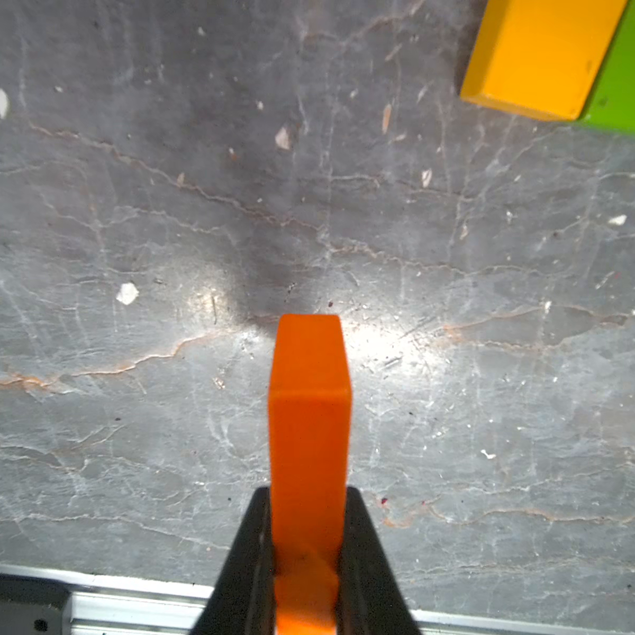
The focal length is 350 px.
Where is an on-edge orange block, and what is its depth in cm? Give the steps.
Position in the image: (541, 41)
Endpoints: (479, 30), (600, 66)
Span in the image = √((600 - 479)² + (66 - 30)²) = 126 px
Actual span ≈ 3.1 cm
Depth = focal length · actual span / span in the image = 350 · 3.1 / 126 = 8.6 cm
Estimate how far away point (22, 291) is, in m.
0.121
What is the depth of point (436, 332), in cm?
13.6
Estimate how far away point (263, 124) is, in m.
0.105
